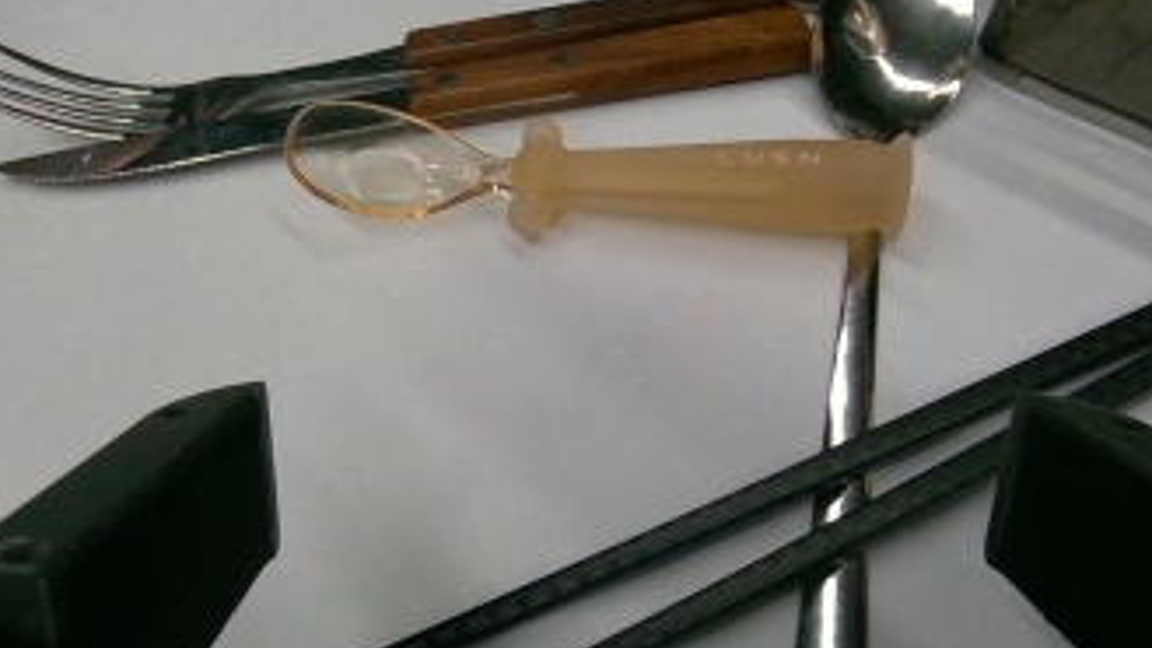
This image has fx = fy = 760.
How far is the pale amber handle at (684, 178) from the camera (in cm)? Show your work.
Actual size ≈ 7.8 cm
Endpoints: (512, 178), (908, 178)
Size in the image = 908 - 512 = 396 px
Distance from the camera = focal length × actual size / size in the image = 760 × 7.8 / 396 = 15.0 cm
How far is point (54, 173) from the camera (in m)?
0.185
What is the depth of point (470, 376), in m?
0.143
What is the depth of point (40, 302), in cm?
16.6
